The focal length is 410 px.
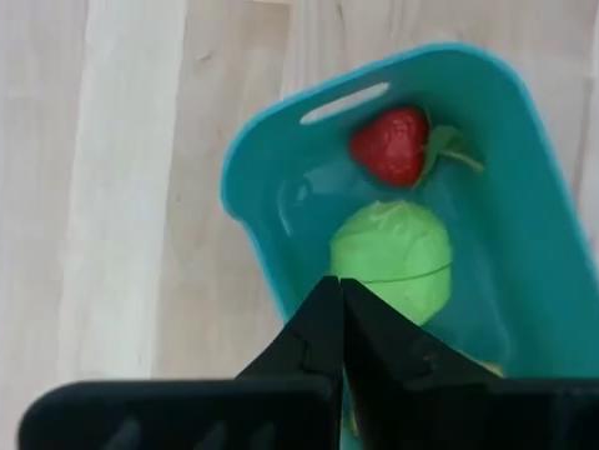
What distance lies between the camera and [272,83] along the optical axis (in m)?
0.186

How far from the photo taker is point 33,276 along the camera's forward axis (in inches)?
7.54

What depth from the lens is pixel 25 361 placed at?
192mm

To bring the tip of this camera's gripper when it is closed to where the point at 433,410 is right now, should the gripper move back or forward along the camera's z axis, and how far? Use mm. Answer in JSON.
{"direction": "back", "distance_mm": 62}

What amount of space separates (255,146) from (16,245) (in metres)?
0.134

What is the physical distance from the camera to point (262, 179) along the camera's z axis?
0.163 m

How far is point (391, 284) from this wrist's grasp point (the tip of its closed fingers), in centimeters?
3.9

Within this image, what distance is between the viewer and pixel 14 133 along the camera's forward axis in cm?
19.1

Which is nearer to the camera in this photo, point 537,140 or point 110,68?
point 537,140

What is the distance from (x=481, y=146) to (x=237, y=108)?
106 mm

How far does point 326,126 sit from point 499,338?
12.1 cm

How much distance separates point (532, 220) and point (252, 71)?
0.133 m

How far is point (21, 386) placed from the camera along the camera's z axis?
192 millimetres

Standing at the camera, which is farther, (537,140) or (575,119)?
(575,119)

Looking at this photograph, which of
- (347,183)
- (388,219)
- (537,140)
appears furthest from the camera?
(347,183)

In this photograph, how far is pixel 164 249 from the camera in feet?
0.621

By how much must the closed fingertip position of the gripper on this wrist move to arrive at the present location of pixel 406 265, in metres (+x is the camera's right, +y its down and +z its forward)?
(0.026, -0.006, 0.033)

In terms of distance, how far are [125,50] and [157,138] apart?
0.043 meters

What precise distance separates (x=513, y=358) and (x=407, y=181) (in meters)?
0.094

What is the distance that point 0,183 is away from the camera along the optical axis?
19.2 cm

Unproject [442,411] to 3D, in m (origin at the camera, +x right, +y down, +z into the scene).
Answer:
(0.016, 0.021, 0.045)

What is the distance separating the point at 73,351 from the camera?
7.54 inches

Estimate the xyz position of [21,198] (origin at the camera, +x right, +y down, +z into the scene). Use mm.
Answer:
(-131, -13, 191)

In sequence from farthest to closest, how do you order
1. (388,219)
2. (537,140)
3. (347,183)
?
(347,183)
(388,219)
(537,140)

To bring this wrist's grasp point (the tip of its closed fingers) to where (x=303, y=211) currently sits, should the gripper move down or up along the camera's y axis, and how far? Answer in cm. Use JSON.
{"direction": "up", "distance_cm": 2.6}

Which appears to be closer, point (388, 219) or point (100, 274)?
point (388, 219)

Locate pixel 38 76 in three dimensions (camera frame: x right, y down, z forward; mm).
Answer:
(-122, -69, 190)
